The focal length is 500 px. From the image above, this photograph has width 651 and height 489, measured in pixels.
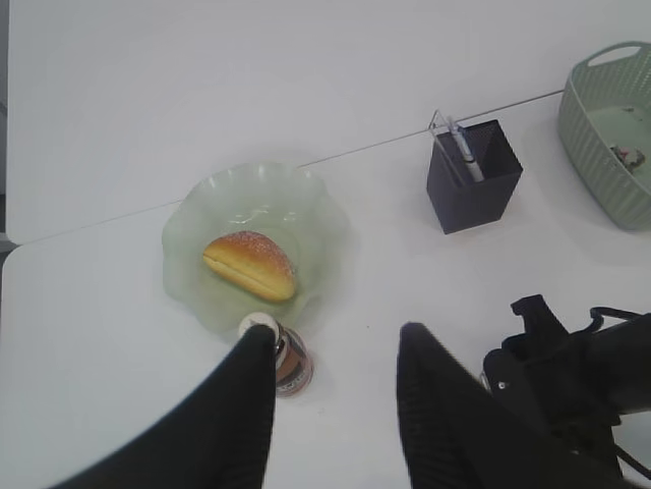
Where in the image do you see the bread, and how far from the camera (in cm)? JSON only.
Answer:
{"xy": [249, 265], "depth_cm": 54.8}

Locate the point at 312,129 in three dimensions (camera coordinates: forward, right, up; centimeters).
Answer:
(70.6, -1.9, 13.8)

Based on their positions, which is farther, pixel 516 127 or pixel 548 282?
pixel 516 127

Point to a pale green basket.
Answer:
(600, 133)

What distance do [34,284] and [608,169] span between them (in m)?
0.694

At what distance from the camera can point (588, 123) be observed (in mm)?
562

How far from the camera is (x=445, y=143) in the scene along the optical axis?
54.8 centimetres

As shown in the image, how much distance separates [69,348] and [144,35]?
513 mm

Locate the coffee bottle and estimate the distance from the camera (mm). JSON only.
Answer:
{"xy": [292, 368], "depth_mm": 462}

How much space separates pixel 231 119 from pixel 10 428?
46.6 cm

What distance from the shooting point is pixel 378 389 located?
1.753 ft

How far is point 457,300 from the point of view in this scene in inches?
22.52

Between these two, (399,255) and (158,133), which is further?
(158,133)

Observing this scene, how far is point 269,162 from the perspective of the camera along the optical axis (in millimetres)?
618

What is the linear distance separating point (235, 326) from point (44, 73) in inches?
22.25

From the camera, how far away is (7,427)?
55.6 centimetres

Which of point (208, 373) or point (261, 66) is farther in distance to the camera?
point (261, 66)

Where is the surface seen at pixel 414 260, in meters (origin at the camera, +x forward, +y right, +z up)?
(0.599, 0.106, -0.039)

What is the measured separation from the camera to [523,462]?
67 millimetres

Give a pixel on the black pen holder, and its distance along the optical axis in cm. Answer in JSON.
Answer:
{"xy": [477, 187], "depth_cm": 52.3}

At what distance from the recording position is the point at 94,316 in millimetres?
607
